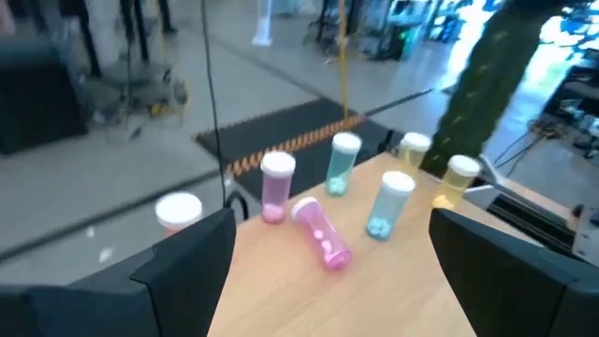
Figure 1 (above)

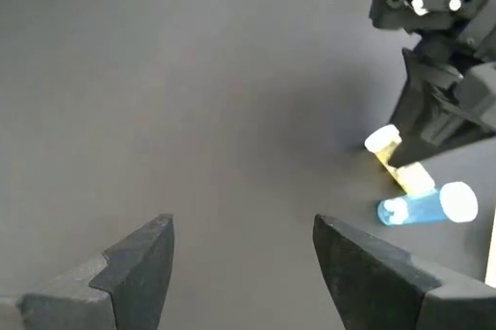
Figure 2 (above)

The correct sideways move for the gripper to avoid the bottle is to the left.
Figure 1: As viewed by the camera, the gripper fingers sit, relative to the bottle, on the left.
